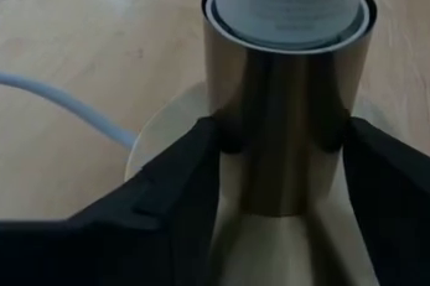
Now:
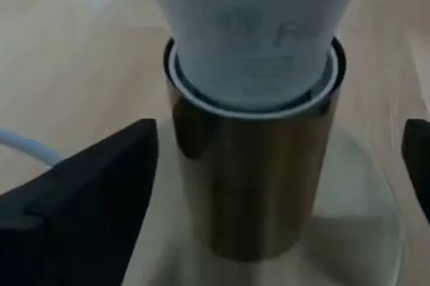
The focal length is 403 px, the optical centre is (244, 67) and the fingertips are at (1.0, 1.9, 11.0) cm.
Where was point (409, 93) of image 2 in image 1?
out of view
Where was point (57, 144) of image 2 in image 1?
[103, 109]
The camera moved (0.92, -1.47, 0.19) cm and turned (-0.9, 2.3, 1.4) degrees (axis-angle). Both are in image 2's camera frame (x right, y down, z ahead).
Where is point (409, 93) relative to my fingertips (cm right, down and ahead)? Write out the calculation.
Same point in image 1: out of view, so can't triangulate
Depth ≈ 19.3 cm
Right of the camera = (x - centre x) · depth / focal length = (409 - 244) · 19.3 / 403 = 7.9 cm
Down from the camera = (y - centre y) · depth / focal length = (93 - 67) · 19.3 / 403 = 1.2 cm
From the fingertips = (right, down, depth) - fingertips = (7.9, 1.2, 19.3) - (1.0, 1.9, 11.0) = (6.9, -0.7, 8.3) cm
Between the fingers? no
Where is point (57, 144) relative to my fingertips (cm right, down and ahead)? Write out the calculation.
Same point in image 1: (103, 109)
Lens distortion: small
With the camera's turn undone = (103, 109) rotated by (0.9, -2.3, -1.4) degrees = (86, 107)
Disparity in y = 107 - 144 = -37 px
Pixels from centre = 107 - 67 = 40 px
Depth = (focal length · move down - pixels from centre · move ahead) / disparity = (403 · (-1.47) - 40 · 0.19) / (-37) = (-592.41 - 7.6) / (-37) = -600.01 / (-37) = 16.2 cm
Right of the camera = (x - centre x) · depth / focal length = (57 - 244) · 16.2 / 403 = -7.5 cm
Down from the camera = (y - centre y) · depth / focal length = (144 - 67) · 16.2 / 403 = 3.1 cm
From the fingertips = (right, down, depth) - fingertips = (-7.5, 3.1, 16.2) - (1.0, 1.9, 11.0) = (-8.5, 1.2, 5.2) cm
Between the fingers? no
